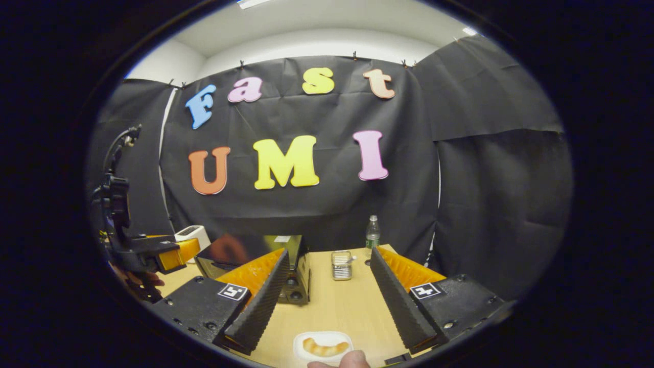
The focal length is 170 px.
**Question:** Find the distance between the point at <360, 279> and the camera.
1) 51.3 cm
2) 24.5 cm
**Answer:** 1

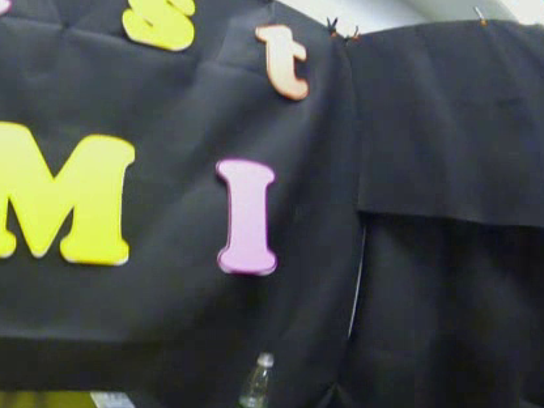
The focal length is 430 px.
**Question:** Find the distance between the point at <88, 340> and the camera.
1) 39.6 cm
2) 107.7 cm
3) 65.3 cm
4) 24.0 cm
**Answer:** 3

